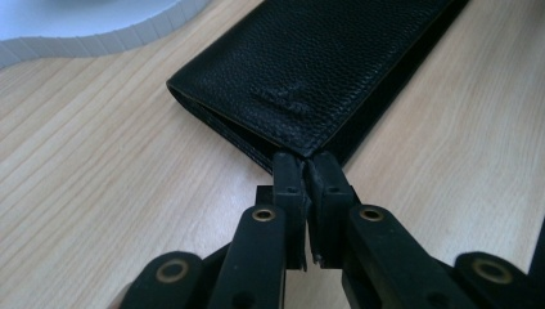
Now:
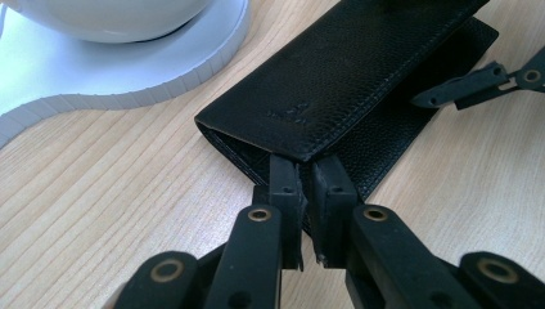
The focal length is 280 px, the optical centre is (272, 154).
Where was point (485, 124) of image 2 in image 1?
[468, 66]
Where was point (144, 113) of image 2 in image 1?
[113, 60]
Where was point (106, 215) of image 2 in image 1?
[72, 160]
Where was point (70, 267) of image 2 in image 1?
[33, 211]
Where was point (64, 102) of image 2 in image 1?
[26, 47]
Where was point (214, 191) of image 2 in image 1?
[185, 134]
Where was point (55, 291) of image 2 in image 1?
[18, 235]
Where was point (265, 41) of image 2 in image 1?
out of view
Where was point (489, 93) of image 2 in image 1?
moved
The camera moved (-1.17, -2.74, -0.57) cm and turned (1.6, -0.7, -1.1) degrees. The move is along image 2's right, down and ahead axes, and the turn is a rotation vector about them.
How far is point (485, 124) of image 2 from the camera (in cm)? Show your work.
In image 1: (468, 66)
Lens distortion: small
Corrected for the turn = (468, 66) rotated by (-1.6, 0.7, 1.1) degrees = (473, 78)
Disparity in y = 78 - 124 = -46 px
Pixels from centre = 78 - 154 = -76 px
Depth = (focal length * move down - pixels from centre * move ahead) / disparity = (280 * (-2.74) - (-76) * (-0.57)) / (-46) = (-767.2 - 43.32) / (-46) = -810.52 / (-46) = 17.6 cm
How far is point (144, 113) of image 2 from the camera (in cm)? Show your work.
In image 1: (113, 60)
Lens distortion: small
Corrected for the turn = (113, 60) rotated by (-1.6, 0.7, 1.1) degrees = (121, 66)
Disparity in y = 66 - 113 = -47 px
Pixels from centre = 66 - 154 = -88 px
Depth = (focal length * move down - pixels from centre * move ahead) / disparity = (280 * (-2.74) - (-88) * (-0.57)) / (-47) = (-767.2 - 50.16) / (-47) = -817.36 / (-47) = 17.4 cm
